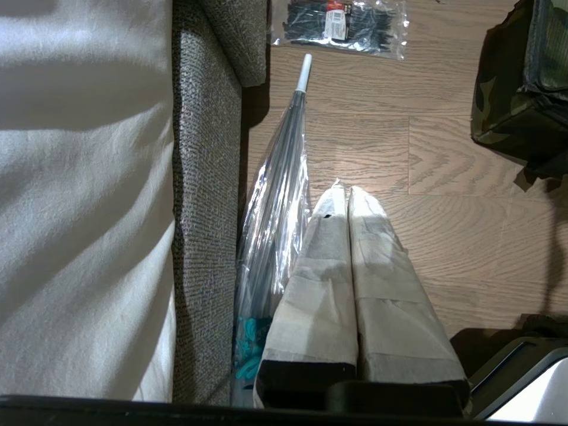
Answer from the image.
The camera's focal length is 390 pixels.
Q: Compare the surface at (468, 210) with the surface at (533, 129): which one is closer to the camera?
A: surface at (533, 129)
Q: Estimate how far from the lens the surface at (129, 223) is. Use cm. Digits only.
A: 23.2
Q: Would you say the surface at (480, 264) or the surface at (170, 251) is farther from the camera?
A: surface at (480, 264)
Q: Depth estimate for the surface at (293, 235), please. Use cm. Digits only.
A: 59.6
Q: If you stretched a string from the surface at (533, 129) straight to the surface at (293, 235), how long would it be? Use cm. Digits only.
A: 37.0
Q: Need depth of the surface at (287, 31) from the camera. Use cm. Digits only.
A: 66.3
